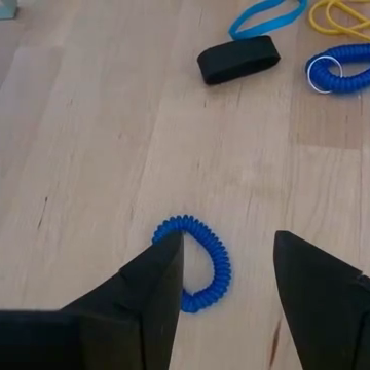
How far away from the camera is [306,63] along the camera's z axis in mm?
230

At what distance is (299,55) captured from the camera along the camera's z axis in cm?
24.1

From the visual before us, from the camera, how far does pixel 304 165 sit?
21.2 cm

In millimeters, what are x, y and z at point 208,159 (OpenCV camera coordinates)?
(16, -18, 226)

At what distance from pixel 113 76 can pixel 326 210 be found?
0.186 metres

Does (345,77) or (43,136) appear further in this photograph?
(43,136)

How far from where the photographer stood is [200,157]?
0.228 metres

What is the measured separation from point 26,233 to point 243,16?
22.9 cm

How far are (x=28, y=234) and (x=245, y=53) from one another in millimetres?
196

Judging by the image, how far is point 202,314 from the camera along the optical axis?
19.3cm

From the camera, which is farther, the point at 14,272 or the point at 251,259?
the point at 14,272

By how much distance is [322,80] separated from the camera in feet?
0.728

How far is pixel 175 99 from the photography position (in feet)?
0.812

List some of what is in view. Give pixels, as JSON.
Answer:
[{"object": "small blue coil ring", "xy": [202, 263]}]

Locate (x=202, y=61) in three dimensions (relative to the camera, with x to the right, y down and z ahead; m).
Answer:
(0.012, -0.087, 0.235)

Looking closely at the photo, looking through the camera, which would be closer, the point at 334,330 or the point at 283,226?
the point at 334,330

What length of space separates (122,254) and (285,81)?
164mm

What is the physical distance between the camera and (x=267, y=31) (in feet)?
0.828
